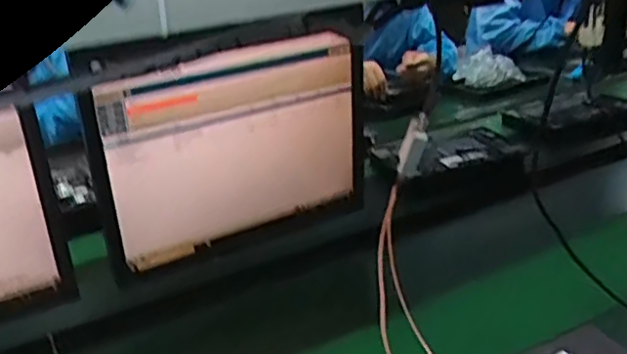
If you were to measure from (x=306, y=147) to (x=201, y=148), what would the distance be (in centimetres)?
14.8

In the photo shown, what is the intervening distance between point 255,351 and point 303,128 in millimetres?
315

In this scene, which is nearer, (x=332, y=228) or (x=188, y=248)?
(x=188, y=248)

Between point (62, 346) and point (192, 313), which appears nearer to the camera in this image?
point (62, 346)

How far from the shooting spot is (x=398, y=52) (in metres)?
1.489

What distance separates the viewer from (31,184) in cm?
71.0

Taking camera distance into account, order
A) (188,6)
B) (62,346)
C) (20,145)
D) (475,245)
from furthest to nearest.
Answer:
(475,245), (62,346), (20,145), (188,6)

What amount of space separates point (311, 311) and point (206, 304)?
0.519 feet

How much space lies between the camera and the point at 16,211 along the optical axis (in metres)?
0.717

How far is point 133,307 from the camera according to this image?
0.806 meters

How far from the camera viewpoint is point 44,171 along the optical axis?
712mm

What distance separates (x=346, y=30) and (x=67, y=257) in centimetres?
41.8

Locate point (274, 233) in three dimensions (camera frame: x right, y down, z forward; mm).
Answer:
(-53, 77, 899)

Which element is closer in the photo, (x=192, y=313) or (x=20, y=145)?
(x=20, y=145)

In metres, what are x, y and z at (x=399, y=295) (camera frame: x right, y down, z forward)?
(0.086, 0.117, 0.645)

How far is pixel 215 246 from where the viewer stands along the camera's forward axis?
2.807 ft

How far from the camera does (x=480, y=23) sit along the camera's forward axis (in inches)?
70.86

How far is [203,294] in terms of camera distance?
859 mm

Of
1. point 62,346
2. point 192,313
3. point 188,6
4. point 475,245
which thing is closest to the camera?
point 188,6

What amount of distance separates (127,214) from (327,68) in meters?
0.302

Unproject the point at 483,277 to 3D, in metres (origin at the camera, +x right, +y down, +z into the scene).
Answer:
(0.275, 0.161, 1.051)

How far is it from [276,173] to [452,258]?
392 mm

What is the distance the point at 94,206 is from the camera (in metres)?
0.748
